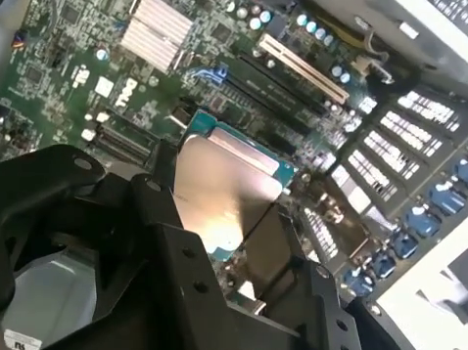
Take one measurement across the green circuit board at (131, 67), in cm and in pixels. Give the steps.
True span ≈ 28.4 cm
Opposite edges: (8, 67), (350, 67)
Apparent span = 350 - 8 = 342 px
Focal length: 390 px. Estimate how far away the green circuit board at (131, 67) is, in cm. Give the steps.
Depth = focal length * true span / apparent span = 390 * 28.4 / 342 = 32.4 cm
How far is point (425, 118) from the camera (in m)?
0.280
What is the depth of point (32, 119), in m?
0.341
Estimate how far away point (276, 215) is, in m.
0.146
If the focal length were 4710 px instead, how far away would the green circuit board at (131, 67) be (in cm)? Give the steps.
Depth = focal length * true span / apparent span = 4710 * 28.4 / 342 = 391.1 cm
